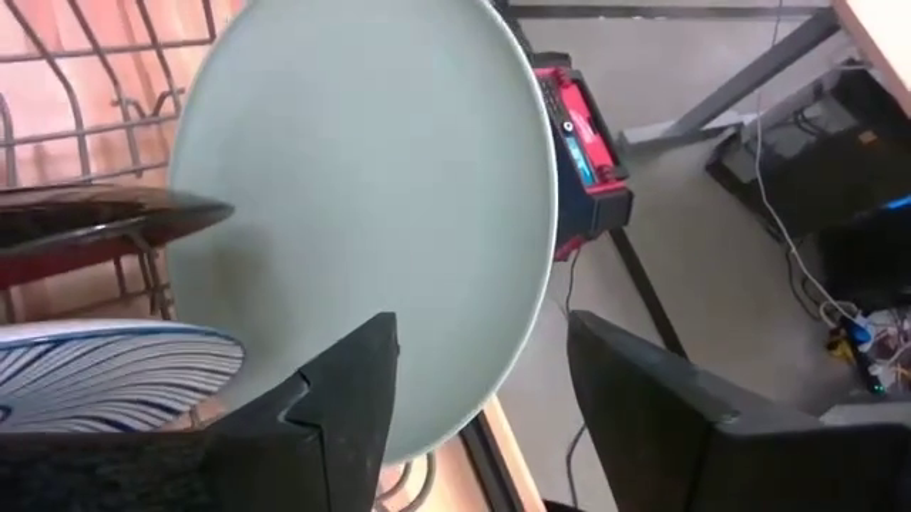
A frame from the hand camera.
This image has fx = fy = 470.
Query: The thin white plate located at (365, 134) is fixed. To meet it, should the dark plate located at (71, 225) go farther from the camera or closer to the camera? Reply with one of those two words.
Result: farther
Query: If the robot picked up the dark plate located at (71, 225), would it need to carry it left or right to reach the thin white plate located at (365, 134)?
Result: right
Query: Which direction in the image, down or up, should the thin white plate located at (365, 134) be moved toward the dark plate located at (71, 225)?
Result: down
